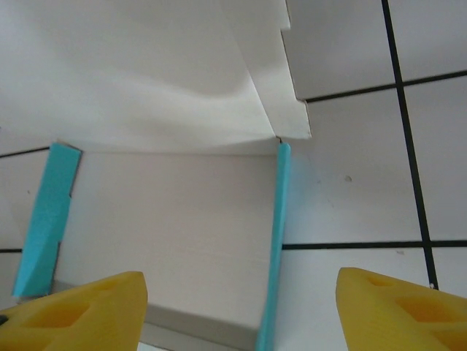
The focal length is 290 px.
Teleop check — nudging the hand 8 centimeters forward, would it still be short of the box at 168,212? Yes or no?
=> Yes.
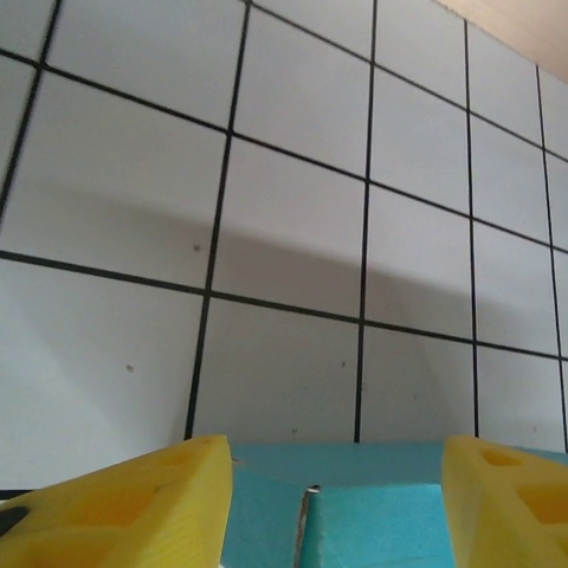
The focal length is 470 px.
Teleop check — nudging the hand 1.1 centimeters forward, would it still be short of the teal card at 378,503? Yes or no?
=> Yes.
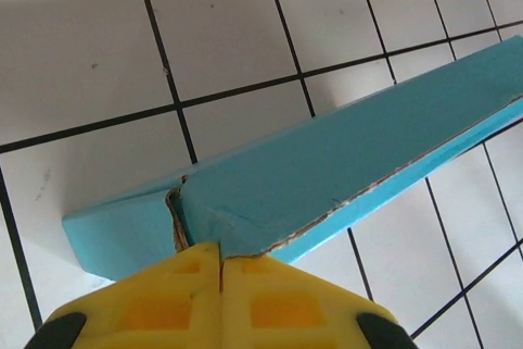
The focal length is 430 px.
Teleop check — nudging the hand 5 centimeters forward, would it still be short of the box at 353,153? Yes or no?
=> No.
